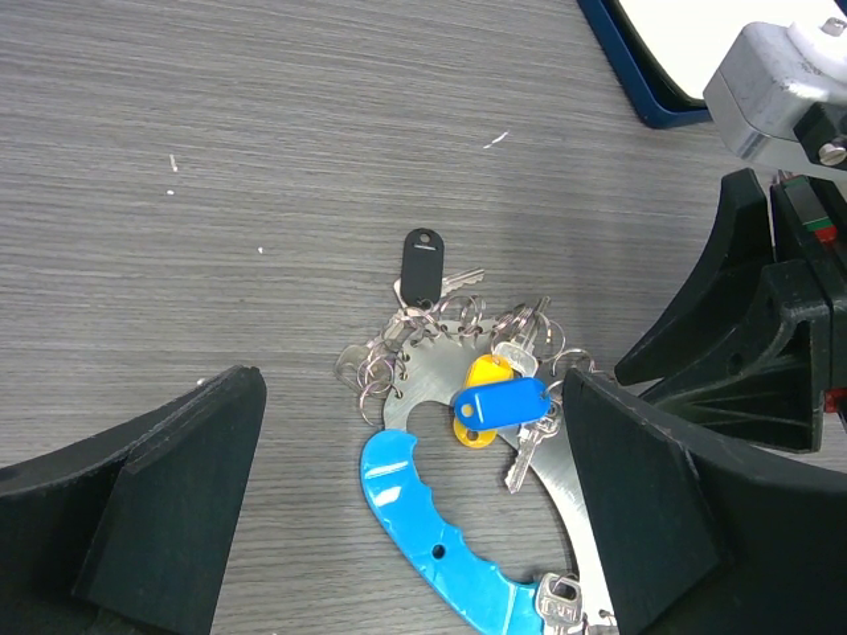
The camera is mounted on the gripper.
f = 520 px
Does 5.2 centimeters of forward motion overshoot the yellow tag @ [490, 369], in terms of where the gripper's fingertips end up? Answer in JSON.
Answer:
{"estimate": false}
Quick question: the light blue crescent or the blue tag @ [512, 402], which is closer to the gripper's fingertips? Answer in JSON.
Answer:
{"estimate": "blue tag"}
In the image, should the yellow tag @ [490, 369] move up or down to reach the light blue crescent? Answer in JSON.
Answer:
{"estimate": "down"}
